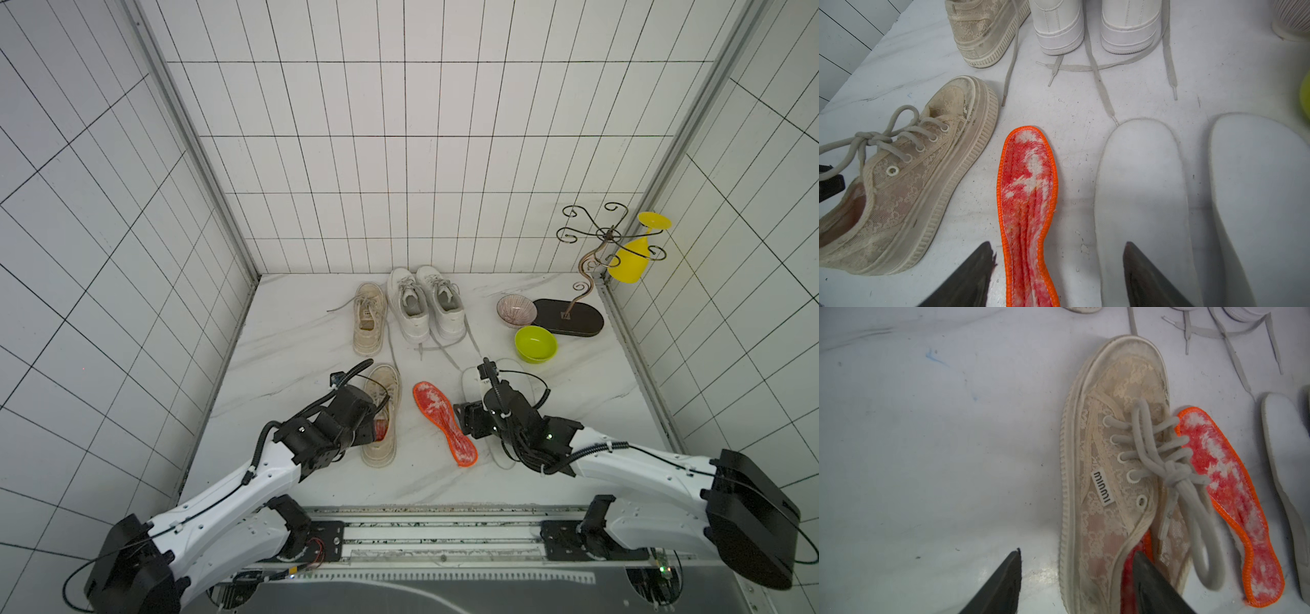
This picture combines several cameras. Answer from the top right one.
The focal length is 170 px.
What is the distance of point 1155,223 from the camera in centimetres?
15.2

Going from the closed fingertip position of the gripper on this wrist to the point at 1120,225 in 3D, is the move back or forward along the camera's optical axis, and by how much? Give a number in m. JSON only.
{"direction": "forward", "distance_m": 0.062}

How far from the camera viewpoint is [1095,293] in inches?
6.18

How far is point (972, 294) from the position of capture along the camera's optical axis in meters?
0.073

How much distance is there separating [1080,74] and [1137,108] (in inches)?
3.82

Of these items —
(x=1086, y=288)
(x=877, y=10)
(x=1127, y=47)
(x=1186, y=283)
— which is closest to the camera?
(x=1186, y=283)

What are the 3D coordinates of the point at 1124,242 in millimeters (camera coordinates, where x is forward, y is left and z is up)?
(150, -58, -73)

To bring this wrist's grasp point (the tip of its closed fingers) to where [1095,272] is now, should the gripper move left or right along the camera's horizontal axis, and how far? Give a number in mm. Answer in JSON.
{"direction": "right", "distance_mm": 36}

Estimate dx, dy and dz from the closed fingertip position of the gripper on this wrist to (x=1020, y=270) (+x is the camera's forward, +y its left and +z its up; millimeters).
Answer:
(67, 36, -52)

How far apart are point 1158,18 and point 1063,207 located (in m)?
0.252

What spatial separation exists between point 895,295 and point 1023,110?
0.855 feet

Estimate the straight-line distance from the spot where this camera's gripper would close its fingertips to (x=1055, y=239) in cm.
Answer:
9.3

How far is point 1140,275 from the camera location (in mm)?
76

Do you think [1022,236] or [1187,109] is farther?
[1187,109]

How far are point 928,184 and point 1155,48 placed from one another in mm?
337

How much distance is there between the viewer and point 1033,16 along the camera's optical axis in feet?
0.780

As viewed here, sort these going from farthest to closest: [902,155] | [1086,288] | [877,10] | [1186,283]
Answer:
1. [877,10]
2. [902,155]
3. [1086,288]
4. [1186,283]

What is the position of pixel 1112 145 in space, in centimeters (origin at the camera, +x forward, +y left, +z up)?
(19.1, -6.0, 0.8)

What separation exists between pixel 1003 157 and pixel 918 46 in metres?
0.405

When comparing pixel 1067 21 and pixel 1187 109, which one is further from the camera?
pixel 1067 21

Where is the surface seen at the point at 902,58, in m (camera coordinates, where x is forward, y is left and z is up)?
(0.407, 0.371, 0.209)

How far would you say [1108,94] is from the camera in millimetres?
232

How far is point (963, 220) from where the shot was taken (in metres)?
0.215

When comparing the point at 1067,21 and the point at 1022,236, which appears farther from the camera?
the point at 1067,21

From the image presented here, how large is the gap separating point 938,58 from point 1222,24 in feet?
1.631

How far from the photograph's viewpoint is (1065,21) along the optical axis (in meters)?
0.234

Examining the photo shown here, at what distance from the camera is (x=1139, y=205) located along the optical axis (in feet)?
0.528
